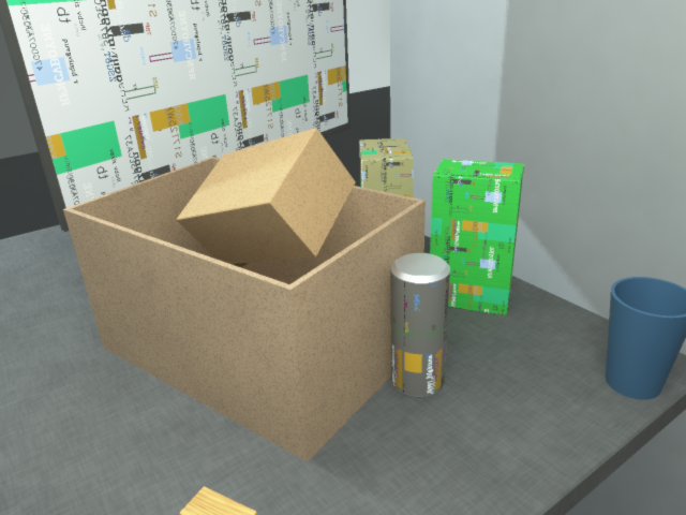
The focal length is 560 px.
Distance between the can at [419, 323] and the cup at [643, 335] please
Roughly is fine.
Roughly 20cm.
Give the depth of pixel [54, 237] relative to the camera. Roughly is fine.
Roughly 92cm.
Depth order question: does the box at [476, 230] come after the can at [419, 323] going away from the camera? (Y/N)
Y.
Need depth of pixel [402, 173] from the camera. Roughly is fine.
Roughly 73cm.
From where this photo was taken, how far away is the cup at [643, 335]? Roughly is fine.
Roughly 49cm.
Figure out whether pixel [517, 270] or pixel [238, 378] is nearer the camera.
Pixel [238, 378].
